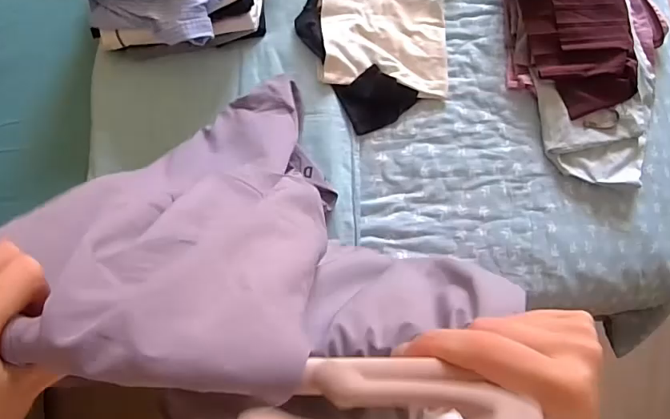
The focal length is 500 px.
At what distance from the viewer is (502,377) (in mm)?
176

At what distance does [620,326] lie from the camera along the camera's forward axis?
0.930m

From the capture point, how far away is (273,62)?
0.795 meters

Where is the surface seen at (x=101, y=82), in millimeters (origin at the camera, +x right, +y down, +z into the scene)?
(-410, -231, 794)

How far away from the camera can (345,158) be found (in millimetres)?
772

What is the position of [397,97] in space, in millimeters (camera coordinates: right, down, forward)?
(101, -176, 768)

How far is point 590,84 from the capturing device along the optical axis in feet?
2.453

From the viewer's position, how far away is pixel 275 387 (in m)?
0.166

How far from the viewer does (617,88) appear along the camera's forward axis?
0.741 metres

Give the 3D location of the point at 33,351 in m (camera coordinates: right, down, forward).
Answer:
(-0.116, 0.057, 0.161)

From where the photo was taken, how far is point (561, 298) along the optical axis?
0.778 meters

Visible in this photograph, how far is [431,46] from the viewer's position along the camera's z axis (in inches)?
30.75
